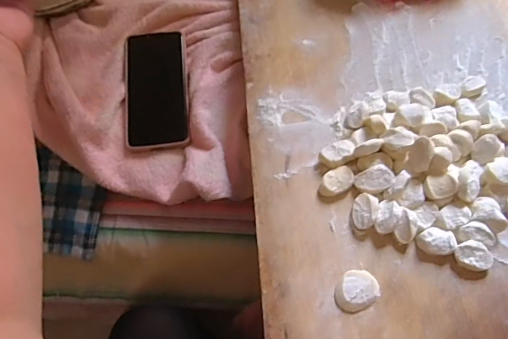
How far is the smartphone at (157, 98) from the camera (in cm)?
51.3
